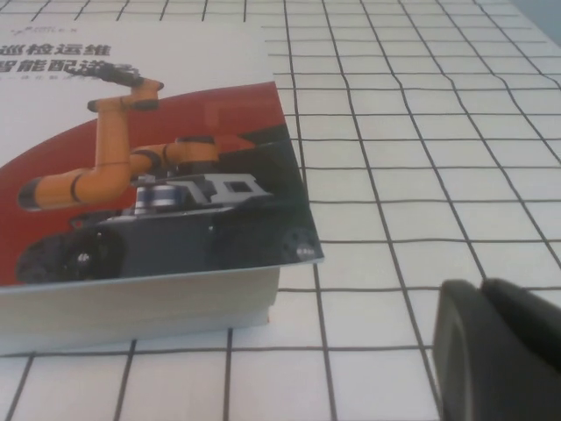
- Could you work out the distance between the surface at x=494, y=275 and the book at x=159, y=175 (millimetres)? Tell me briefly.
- Roughly 196 millimeters in a straight line.
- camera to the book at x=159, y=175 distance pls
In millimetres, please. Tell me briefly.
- Approximately 275 millimeters.
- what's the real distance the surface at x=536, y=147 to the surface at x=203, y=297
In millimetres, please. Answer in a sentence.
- The distance is about 300 millimeters.
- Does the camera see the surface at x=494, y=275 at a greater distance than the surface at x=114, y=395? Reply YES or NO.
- YES.
